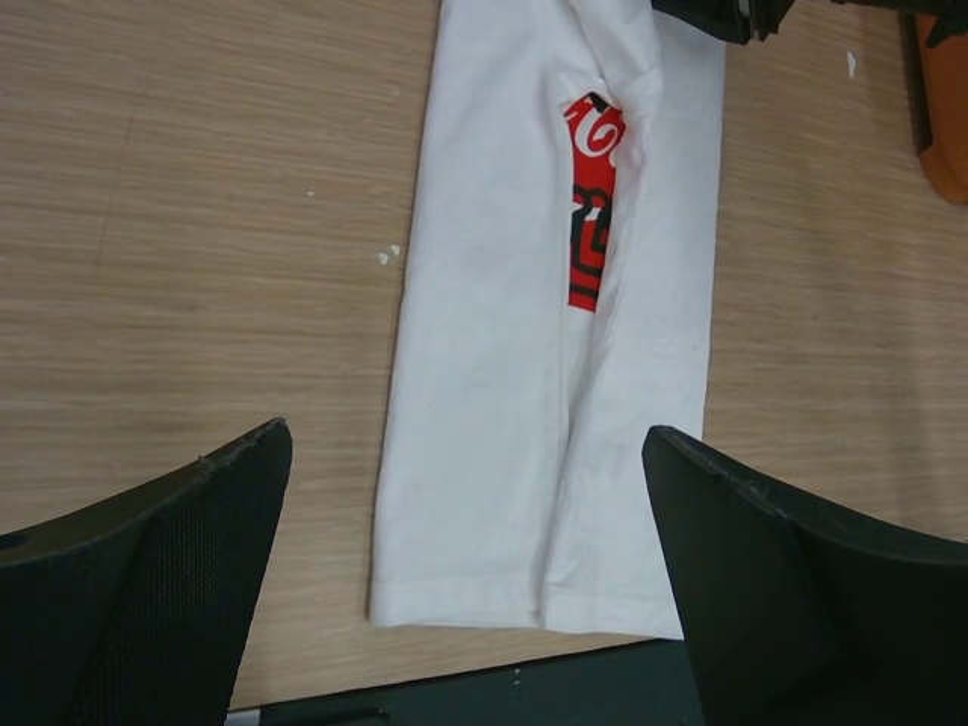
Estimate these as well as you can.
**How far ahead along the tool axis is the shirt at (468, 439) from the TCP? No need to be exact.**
0.13 m along the approach axis.

